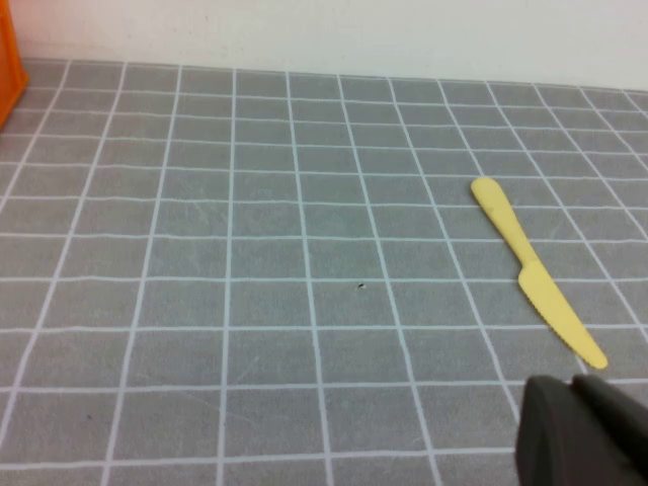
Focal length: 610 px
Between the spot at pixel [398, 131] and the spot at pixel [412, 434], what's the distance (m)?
0.31 m
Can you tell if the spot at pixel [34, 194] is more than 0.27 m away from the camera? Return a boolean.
True
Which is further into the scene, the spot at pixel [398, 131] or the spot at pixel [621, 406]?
The spot at pixel [398, 131]
